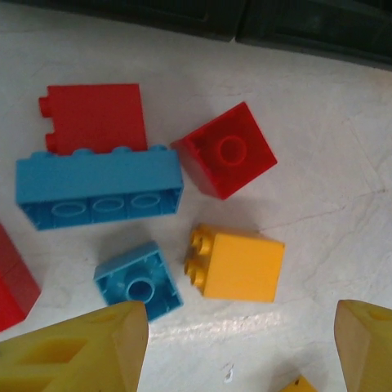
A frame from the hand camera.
Query: Approach-axis distance from fingertips to the yellow brick seen at <238, 263>, please. Round it.
Result: Approx. 6 centimeters
